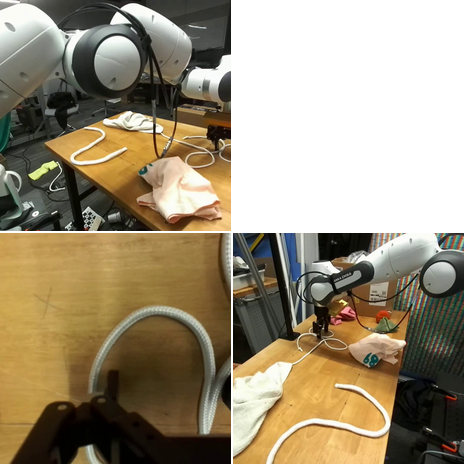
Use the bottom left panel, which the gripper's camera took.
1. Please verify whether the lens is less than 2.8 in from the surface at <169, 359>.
No.
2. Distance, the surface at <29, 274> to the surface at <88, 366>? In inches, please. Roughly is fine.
3
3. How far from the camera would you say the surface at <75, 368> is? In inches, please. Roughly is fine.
6
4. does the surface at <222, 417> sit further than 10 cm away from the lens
Yes.
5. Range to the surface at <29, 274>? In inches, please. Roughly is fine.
6
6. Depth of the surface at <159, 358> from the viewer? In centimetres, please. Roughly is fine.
16
